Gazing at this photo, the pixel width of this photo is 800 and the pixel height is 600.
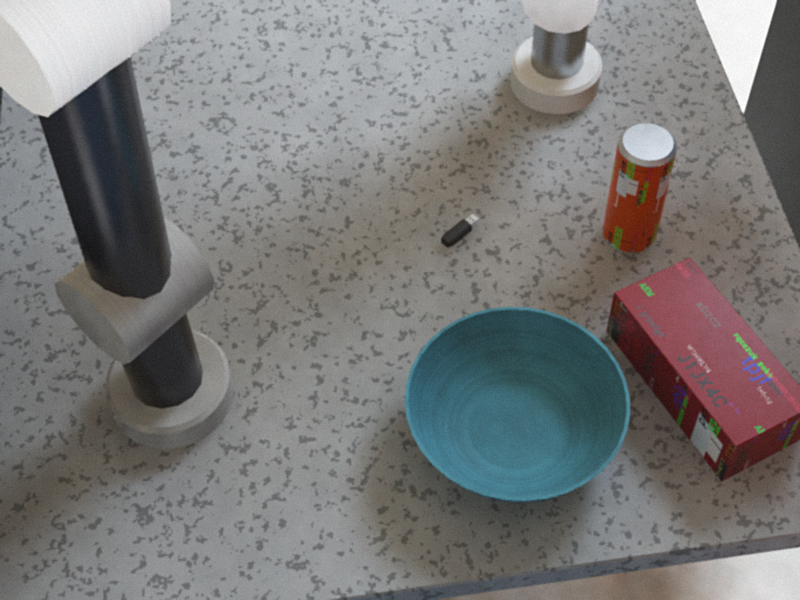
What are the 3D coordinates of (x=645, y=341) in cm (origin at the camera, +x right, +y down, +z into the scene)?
(21.6, 3.6, 106.9)

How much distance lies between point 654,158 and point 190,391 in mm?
458

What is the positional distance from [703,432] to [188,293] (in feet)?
1.47

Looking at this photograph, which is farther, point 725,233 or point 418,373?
point 725,233

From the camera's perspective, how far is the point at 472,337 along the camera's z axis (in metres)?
1.09

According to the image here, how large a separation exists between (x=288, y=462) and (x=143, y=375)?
0.15 meters

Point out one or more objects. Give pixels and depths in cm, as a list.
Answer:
- can (638, 187): 110.7 cm
- box (706, 367): 103.8 cm

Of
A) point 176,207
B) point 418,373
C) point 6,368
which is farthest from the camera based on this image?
point 176,207

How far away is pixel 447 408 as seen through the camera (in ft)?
3.54

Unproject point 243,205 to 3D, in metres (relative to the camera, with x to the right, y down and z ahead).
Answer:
(-0.159, -0.096, 1.238)

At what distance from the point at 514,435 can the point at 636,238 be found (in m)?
0.24

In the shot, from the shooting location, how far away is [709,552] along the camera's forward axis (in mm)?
1019

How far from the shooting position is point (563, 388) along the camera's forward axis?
1090 mm

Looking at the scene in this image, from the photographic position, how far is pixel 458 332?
108.5 centimetres

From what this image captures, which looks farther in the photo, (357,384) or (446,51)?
(446,51)

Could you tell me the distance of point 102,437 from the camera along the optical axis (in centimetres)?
108.6

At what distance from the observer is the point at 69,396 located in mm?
1111

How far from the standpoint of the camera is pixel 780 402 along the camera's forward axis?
3.336ft
